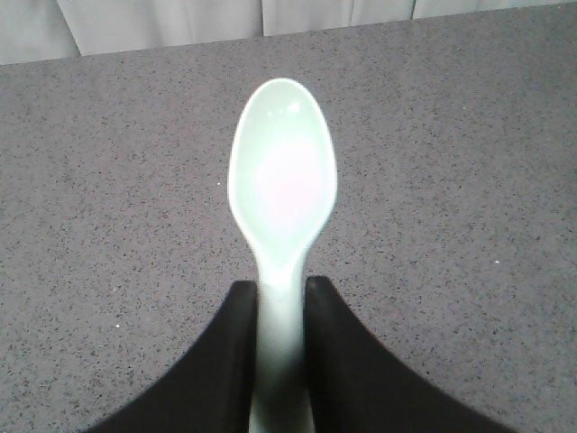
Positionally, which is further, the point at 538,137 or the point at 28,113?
the point at 28,113

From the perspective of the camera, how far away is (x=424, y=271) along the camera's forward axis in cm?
43.5

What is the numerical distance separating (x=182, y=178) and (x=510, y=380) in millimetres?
383

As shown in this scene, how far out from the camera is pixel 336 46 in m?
0.655

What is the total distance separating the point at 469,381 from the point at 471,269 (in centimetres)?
10.7

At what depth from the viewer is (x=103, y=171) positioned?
534mm

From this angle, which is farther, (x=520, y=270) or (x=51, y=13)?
(x=51, y=13)

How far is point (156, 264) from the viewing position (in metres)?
0.456

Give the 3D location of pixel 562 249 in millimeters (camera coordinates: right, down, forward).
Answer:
(282, 52, 443)

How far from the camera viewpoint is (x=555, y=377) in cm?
37.4

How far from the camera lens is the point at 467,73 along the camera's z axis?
60.4 centimetres

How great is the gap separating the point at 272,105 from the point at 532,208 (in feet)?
1.410

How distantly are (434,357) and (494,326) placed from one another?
0.214ft

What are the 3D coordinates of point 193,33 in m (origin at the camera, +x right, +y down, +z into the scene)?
(-0.126, -0.245, 0.670)

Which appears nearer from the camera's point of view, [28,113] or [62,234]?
[62,234]

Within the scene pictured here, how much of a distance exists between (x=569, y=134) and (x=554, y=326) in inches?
9.79

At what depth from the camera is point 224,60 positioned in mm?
648

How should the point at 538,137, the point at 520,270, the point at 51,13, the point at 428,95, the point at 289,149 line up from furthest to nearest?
the point at 51,13, the point at 428,95, the point at 538,137, the point at 520,270, the point at 289,149

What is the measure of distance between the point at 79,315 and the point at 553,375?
0.426 m

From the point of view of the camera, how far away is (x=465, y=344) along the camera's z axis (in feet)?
1.291

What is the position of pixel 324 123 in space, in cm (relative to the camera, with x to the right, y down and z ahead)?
(1.5, -2.3, 13.8)

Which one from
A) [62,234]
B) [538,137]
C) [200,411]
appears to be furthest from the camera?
[538,137]

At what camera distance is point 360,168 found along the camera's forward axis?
0.518 metres
